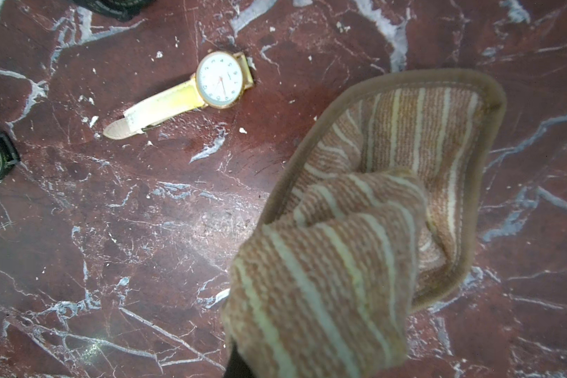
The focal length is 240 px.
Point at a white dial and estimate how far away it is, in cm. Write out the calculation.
Pixel: (220, 71)
Edges: (196, 79), (242, 79)
Apparent span = 242 - 196 = 46 px
True span ≈ 3.0 cm
Distance from the camera = focal length × true span / apparent span = 240 × 3.0 / 46 = 15.7 cm
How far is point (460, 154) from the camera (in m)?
0.130
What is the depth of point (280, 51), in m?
0.145
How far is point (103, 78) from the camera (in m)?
0.176
